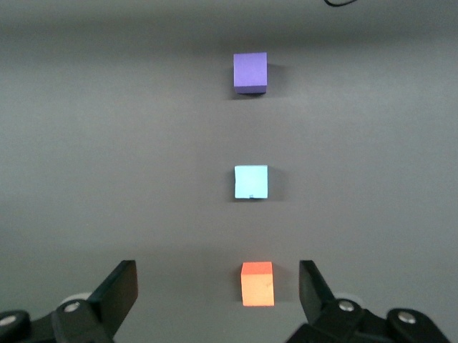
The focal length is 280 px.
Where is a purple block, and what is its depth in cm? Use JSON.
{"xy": [250, 66], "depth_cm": 50.6}
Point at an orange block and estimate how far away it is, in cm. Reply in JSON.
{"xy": [256, 275], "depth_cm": 52.0}
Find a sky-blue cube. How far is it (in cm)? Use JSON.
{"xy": [252, 184], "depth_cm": 53.4}
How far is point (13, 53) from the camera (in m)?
0.613
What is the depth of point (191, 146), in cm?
58.1
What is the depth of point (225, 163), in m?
0.576
